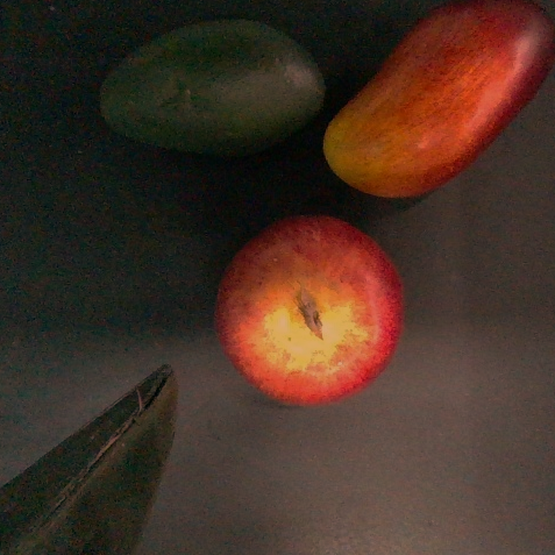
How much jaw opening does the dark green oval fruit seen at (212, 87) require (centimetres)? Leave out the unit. 5.4
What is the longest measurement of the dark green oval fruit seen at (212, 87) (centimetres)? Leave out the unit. 9.7
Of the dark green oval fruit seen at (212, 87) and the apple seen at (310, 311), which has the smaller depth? apple
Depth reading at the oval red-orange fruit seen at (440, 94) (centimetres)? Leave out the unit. 19.5
